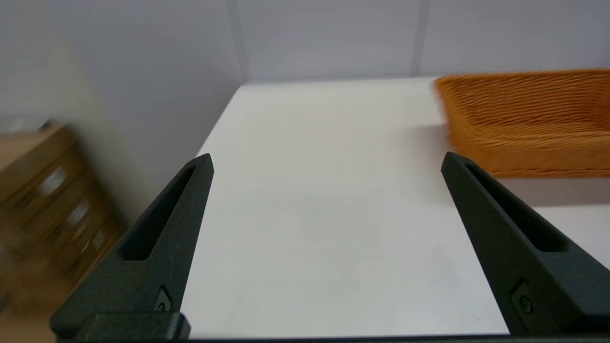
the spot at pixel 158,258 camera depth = 3.0in.
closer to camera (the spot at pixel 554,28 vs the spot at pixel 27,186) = The spot at pixel 554,28.
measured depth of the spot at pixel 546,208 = 15.0in.
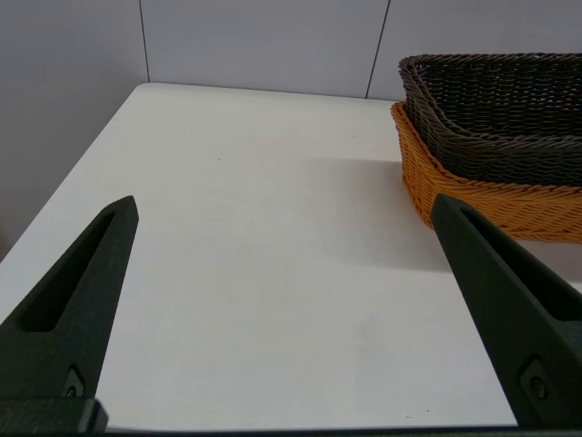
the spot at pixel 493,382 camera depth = 12.4in.
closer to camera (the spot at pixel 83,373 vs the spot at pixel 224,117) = The spot at pixel 83,373.
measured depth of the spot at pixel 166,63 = 26.8in.
